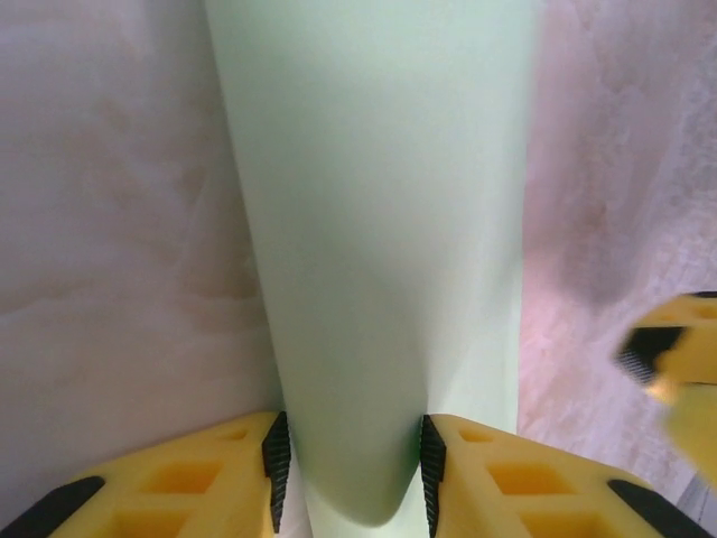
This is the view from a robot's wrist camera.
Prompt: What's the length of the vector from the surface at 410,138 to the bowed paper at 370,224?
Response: 22 millimetres.

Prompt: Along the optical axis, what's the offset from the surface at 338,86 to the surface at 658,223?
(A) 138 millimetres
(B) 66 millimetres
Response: A

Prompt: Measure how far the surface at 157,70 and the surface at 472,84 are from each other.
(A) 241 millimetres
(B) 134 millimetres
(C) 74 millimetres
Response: C

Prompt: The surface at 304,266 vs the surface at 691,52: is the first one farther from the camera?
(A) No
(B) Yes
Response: A

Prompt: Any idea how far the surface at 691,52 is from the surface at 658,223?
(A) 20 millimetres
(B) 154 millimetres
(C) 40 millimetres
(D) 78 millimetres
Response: D

